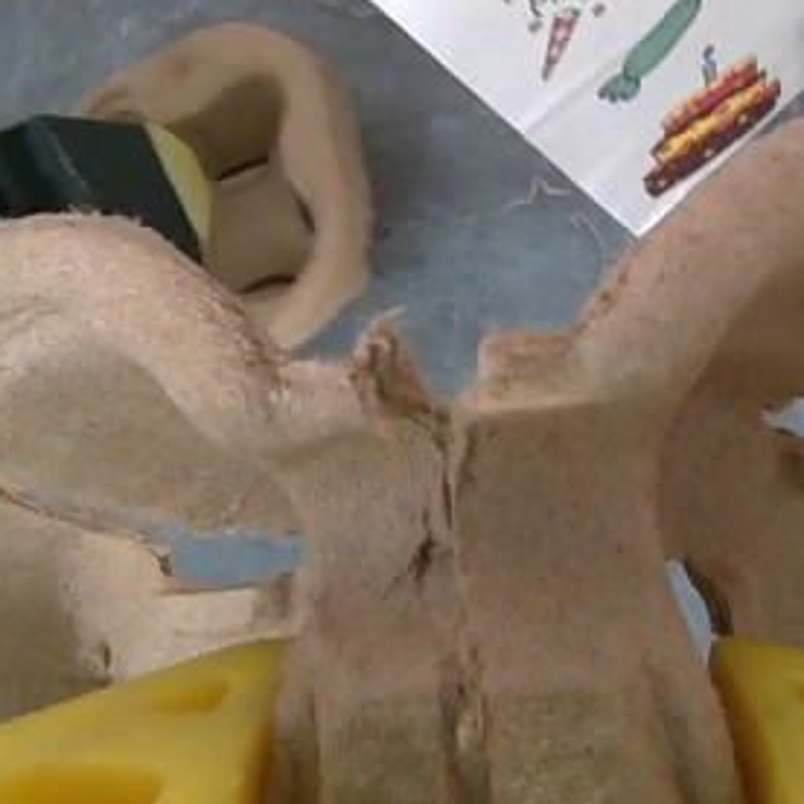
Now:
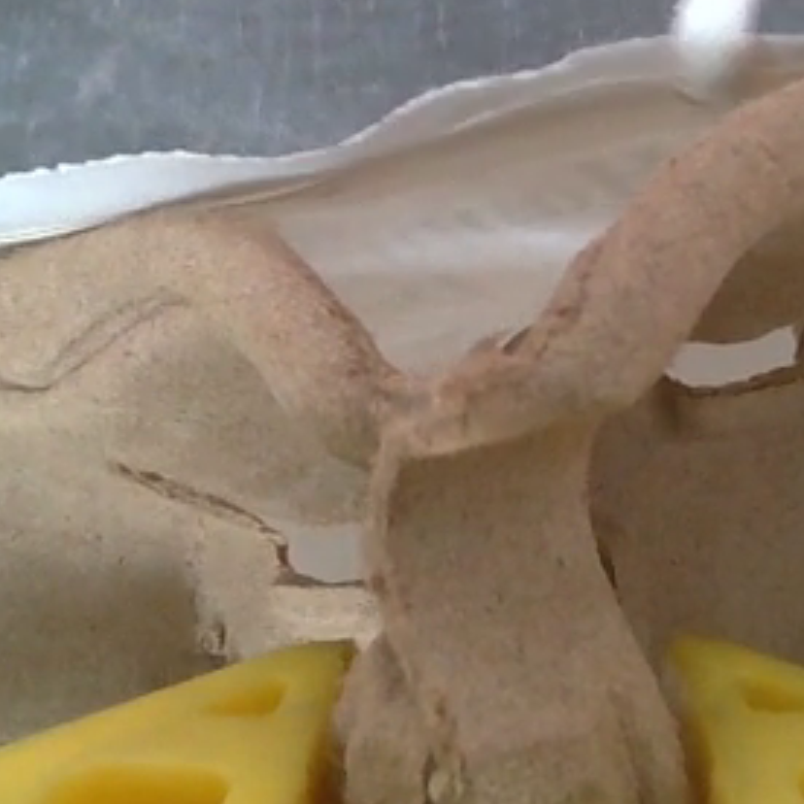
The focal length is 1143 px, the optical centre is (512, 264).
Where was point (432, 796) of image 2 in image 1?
moved
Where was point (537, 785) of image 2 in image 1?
moved
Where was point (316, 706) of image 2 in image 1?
on the gripper
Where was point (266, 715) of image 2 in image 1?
on the gripper
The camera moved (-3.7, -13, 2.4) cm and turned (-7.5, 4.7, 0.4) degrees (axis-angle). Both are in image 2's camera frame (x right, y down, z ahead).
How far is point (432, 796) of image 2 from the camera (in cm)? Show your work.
In image 1: it moved, so can't triangulate
Depth by eye ≈ 6.9 cm
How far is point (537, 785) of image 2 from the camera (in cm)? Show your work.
In image 1: it moved, so can't triangulate
Depth by eye ≈ 6.8 cm
